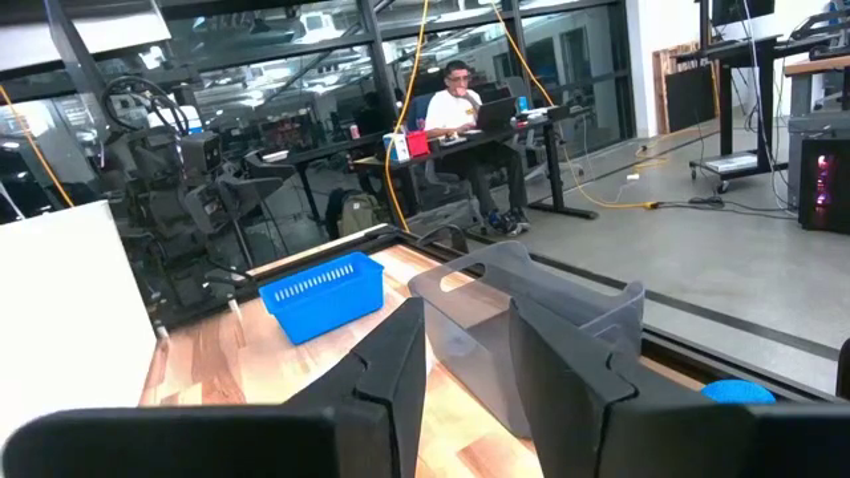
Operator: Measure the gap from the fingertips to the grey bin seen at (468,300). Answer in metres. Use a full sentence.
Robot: The straight-line distance between the gripper tips and the grey bin is 0.378 m.
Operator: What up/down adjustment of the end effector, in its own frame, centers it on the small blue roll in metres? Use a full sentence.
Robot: The gripper's vertical error to the small blue roll, expressed in its own frame, is 0.129 m down.
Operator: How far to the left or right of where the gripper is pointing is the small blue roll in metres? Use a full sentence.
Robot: Compared with the fingertips, the small blue roll sits off to the side by 0.176 m to the right.
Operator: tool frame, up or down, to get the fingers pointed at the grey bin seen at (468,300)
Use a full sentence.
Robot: For pointing at the grey bin seen at (468,300), the required vertical shift in the gripper frame is down.
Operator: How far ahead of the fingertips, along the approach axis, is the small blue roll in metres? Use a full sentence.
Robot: Ignoring sideways offset, the small blue roll is ahead of the fingertips along the gripper's pointing direction by 0.126 m.
